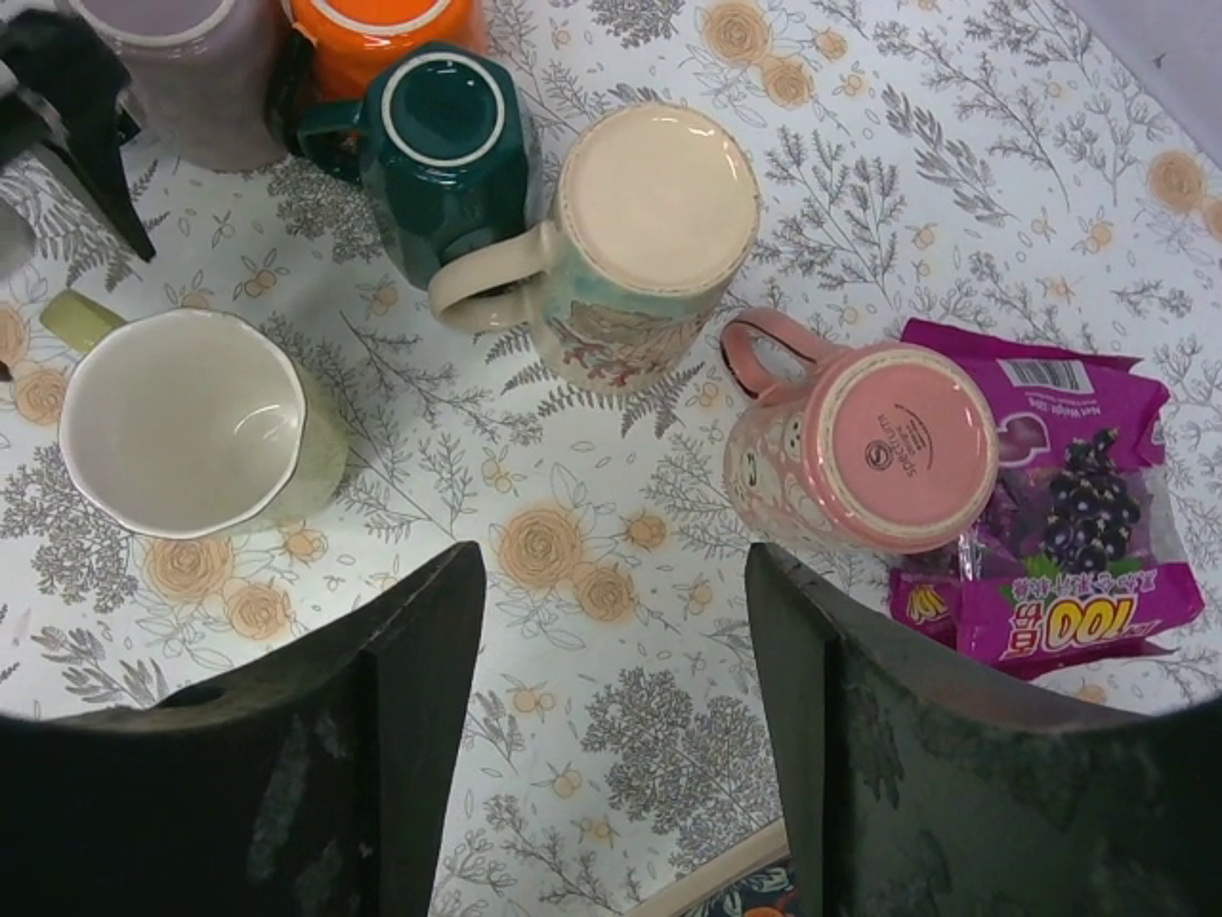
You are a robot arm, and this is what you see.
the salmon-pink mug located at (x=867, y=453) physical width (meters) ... 0.079
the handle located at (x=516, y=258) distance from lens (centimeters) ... 30.6
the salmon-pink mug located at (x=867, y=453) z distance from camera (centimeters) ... 29.6
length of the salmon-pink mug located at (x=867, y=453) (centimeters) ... 12.3
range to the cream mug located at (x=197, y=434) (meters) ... 0.321
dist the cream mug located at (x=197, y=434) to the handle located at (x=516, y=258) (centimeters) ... 15.8
